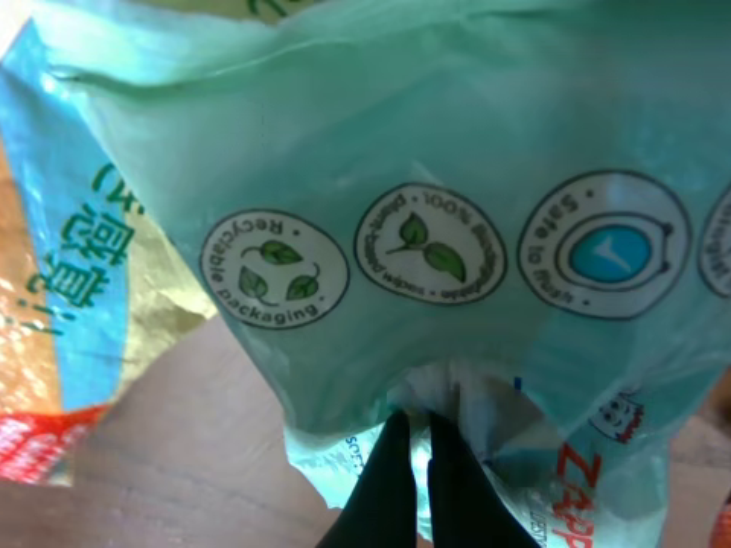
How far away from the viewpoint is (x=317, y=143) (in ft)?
0.249

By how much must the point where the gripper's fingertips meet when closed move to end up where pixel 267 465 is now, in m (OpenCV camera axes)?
(-0.032, 0.014, 0.032)

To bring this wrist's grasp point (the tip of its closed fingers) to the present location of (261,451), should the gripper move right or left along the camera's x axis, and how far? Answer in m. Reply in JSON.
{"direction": "left", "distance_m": 0.033}

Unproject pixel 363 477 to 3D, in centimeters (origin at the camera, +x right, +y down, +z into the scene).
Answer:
(0.0, 2.9, 7.1)

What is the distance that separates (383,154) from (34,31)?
0.054m

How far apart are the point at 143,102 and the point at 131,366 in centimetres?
5.3

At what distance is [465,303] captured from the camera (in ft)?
0.277

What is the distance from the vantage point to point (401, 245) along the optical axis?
0.263ft

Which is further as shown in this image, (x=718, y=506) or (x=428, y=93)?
(x=718, y=506)

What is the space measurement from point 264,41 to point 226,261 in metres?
0.035

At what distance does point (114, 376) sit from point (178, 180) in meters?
0.047

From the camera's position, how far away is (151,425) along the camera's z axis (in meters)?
0.121

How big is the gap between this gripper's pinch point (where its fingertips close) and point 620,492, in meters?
0.045

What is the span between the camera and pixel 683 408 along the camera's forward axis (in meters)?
0.095

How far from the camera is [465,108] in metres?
0.072

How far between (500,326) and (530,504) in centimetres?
3.9

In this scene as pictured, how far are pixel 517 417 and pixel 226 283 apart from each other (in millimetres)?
59

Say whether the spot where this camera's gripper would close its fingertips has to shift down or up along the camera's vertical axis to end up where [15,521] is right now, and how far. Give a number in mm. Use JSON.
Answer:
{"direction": "down", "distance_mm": 36}

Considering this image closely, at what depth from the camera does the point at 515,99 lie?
7.1cm

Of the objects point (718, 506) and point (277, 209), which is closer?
point (277, 209)

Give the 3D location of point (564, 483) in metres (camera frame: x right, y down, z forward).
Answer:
(0.039, 0.041, 0.095)

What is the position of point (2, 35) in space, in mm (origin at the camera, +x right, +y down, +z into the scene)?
(-53, -35, 76)

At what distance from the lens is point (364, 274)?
0.274ft

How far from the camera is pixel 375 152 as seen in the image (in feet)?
0.248
